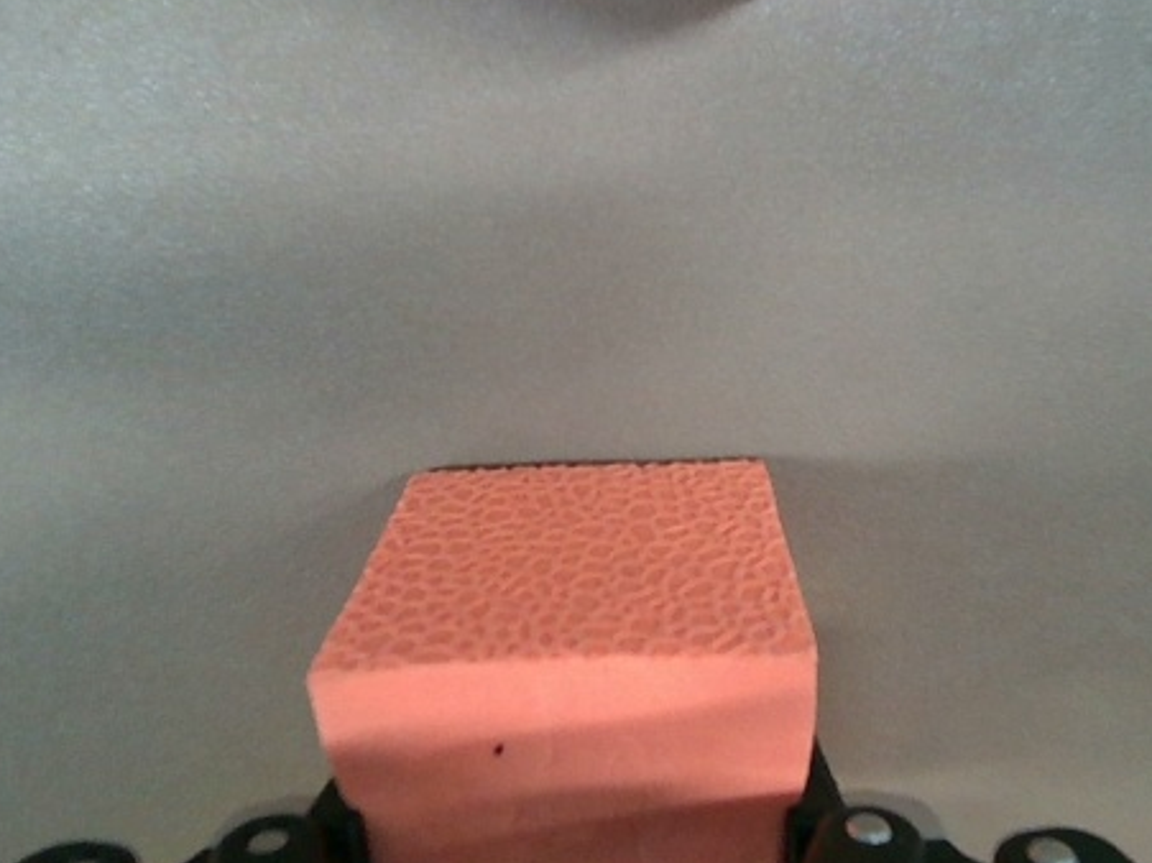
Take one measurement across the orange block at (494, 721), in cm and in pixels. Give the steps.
True span ≈ 5.8 cm
Edge pixels: (318, 721), (813, 721)
Span in the image = 813 - 318 = 495 px
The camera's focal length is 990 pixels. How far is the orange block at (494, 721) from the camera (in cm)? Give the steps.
Distance from the camera = focal length · true span / span in the image = 990 · 5.8 / 495 = 11.6 cm
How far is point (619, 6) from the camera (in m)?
0.150
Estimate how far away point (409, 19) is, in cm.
15.1
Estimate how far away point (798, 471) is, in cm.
17.1
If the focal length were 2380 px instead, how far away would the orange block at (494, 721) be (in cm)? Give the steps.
Distance from the camera = focal length · true span / span in the image = 2380 · 5.8 / 495 = 27.9 cm
